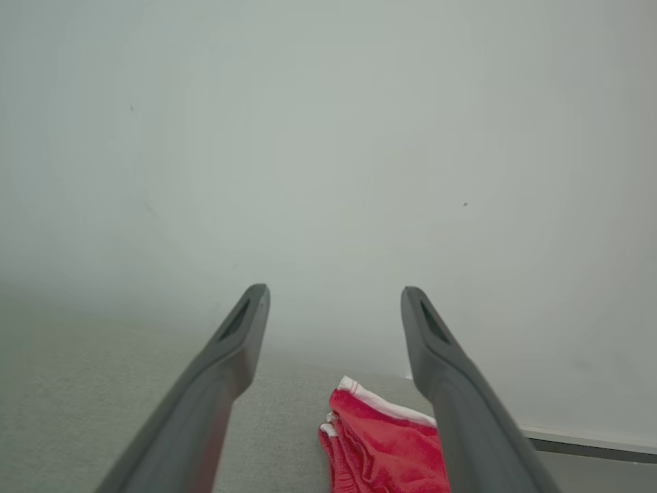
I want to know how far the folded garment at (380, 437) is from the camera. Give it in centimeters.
27.9
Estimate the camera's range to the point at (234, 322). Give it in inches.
3.7
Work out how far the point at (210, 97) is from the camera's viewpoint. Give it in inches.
20.2
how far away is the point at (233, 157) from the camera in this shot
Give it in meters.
0.545
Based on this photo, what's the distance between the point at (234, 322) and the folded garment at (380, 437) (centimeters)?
24.2
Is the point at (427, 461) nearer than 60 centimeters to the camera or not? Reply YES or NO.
YES
